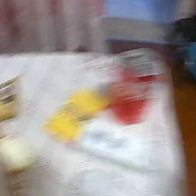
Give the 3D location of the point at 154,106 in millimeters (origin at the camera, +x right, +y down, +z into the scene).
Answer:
(102, 12, 368)

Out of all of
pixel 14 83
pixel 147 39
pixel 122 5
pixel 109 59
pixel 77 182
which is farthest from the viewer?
pixel 122 5

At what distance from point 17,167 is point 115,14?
4.930 ft

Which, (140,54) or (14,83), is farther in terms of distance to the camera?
(14,83)

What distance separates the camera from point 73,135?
1.027 ft

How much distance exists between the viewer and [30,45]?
0.976 meters

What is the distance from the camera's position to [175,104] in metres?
0.970

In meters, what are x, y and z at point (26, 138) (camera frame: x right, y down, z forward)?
(-0.111, 0.062, 0.305)

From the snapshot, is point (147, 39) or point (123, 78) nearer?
point (123, 78)

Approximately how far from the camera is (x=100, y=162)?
291 millimetres

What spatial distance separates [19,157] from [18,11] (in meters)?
0.765

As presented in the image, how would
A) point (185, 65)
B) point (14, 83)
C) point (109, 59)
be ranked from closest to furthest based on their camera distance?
point (14, 83) → point (109, 59) → point (185, 65)

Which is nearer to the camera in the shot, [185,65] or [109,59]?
[109,59]

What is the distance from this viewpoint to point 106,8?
1.608 m

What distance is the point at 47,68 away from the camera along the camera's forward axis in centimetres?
41.1

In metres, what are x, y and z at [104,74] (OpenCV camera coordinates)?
(0.012, -0.045, 0.408)

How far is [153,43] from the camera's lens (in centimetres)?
128.6

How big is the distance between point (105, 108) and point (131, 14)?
1433 millimetres

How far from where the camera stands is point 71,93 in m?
0.371

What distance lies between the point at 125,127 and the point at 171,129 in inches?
3.23

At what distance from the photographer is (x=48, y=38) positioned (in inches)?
40.35

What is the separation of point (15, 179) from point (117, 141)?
0.533ft
